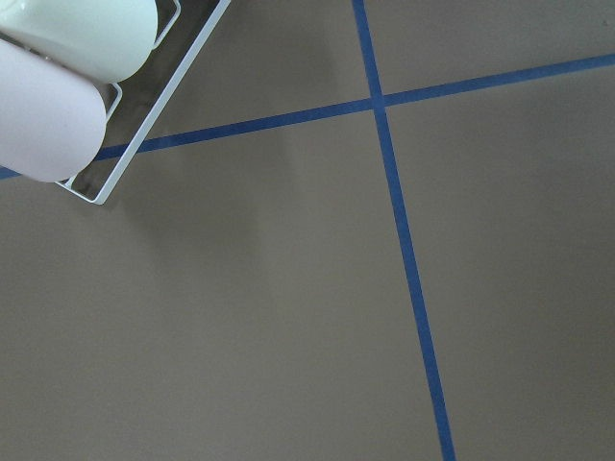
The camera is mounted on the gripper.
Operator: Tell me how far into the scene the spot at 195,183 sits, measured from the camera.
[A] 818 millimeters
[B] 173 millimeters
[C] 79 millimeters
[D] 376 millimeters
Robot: [D]
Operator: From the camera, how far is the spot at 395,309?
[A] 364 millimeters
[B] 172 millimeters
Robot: [A]
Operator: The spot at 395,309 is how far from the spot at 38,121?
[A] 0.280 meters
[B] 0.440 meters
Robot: [A]
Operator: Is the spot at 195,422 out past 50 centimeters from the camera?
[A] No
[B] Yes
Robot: [A]
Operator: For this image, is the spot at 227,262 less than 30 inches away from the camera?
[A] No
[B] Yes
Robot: [B]
